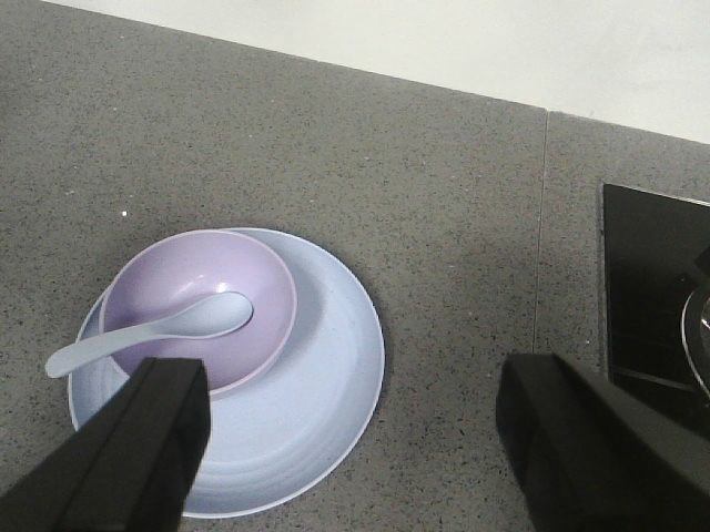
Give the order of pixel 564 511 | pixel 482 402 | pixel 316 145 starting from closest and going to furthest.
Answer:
pixel 564 511 < pixel 482 402 < pixel 316 145

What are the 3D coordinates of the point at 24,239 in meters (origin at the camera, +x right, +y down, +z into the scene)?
(-0.284, -0.007, 0.473)

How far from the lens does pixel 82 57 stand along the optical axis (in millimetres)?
621

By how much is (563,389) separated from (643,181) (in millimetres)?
547

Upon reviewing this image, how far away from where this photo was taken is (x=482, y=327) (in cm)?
45.8

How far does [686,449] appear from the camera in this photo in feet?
0.254

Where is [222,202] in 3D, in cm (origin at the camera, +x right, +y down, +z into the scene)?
(-12.6, -4.3, 51.3)

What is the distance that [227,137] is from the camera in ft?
1.849

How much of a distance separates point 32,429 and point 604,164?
0.566 m

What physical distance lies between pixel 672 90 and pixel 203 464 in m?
0.568

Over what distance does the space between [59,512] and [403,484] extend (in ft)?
1.130

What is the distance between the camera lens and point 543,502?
0.092 m

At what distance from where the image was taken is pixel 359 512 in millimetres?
369

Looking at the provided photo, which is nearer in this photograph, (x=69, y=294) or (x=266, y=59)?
(x=69, y=294)

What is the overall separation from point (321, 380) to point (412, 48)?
0.386 m

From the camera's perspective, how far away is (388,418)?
1.334 ft

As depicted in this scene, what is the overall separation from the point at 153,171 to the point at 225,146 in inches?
2.90

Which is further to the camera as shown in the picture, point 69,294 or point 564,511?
point 69,294

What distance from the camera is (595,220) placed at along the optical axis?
538mm

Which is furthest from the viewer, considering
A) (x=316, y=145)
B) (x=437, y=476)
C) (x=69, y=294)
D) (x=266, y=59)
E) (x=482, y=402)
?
(x=266, y=59)

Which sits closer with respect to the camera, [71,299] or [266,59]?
[71,299]

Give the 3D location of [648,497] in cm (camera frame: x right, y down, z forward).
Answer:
(4.0, 3.4, 7.6)

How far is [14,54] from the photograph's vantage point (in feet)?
2.016
